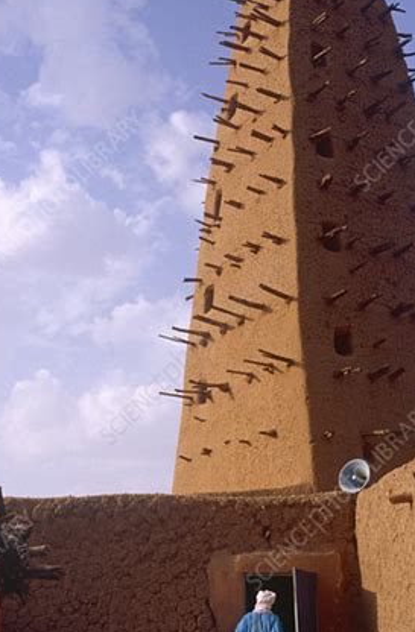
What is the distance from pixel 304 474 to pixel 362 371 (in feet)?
7.87

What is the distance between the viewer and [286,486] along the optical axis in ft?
53.5

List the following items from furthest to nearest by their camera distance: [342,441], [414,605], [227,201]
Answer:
[227,201]
[342,441]
[414,605]

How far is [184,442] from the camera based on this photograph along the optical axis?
2009 centimetres

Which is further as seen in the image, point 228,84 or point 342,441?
point 228,84

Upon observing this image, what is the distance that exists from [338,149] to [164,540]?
31.9ft

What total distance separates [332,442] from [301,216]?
4.40m

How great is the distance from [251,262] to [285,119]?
116 inches

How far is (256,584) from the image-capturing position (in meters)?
12.6

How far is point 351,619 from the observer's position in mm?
12549

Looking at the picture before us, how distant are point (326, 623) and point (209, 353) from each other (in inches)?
326

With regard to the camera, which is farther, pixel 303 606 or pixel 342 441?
pixel 342 441

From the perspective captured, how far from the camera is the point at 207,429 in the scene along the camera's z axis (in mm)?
19205

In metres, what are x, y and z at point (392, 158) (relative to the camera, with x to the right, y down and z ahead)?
(3.86, -3.28, 20.30)

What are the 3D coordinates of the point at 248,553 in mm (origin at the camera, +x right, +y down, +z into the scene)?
(536, 3106, 12630)

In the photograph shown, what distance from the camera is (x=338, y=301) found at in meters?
17.9

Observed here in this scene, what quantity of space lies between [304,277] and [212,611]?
23.6ft

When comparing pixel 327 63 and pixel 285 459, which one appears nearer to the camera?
pixel 285 459

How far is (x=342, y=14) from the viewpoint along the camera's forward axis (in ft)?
69.9

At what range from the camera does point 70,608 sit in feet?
40.7

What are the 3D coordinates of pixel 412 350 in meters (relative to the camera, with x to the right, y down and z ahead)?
(3.91, 0.65, 18.46)

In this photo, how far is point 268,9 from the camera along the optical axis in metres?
20.9

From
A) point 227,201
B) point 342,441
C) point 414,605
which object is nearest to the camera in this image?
point 414,605
